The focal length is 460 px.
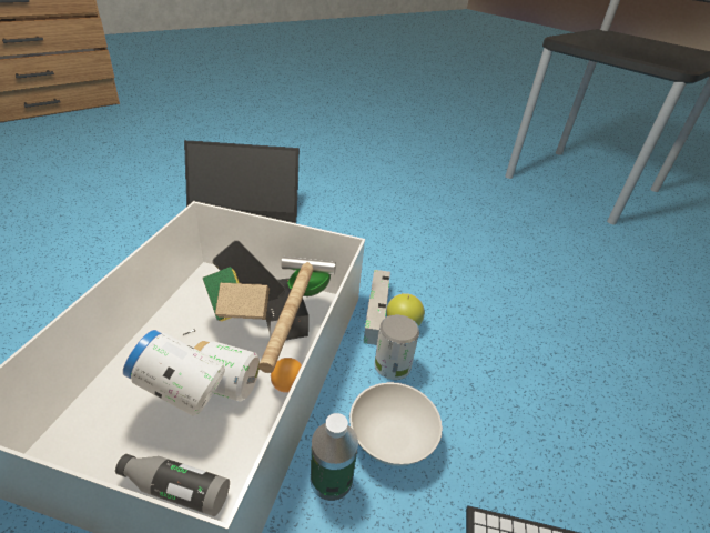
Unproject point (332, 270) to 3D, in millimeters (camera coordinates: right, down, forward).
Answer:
(-46, 8, 928)

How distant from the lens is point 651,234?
1412 millimetres

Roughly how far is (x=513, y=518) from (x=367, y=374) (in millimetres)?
340

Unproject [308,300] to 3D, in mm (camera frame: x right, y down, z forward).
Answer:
(-105, 77, 1045)

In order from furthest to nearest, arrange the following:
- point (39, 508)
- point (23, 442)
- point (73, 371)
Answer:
point (73, 371) → point (23, 442) → point (39, 508)

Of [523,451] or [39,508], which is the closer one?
[39,508]

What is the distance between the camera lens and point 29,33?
158.5cm

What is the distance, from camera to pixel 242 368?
77.2 cm

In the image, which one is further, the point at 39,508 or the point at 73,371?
the point at 73,371

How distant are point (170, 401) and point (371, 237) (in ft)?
2.39

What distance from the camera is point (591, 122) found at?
2.24 meters

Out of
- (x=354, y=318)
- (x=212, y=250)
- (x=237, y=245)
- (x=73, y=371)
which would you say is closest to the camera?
(x=73, y=371)

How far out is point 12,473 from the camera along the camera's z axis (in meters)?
0.58

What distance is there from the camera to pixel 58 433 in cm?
74.2

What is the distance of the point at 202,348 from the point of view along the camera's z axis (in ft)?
2.63

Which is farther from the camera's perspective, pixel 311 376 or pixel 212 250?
pixel 212 250

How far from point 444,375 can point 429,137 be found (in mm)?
1271

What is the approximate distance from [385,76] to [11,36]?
1.74 m

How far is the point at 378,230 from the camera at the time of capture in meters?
1.31

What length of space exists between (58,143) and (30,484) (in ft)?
4.50

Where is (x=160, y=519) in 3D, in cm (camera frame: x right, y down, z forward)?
(-22.7, 29.4, 53.3)

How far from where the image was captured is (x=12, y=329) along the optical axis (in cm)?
91.2

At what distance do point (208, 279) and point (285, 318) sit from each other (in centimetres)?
20.1
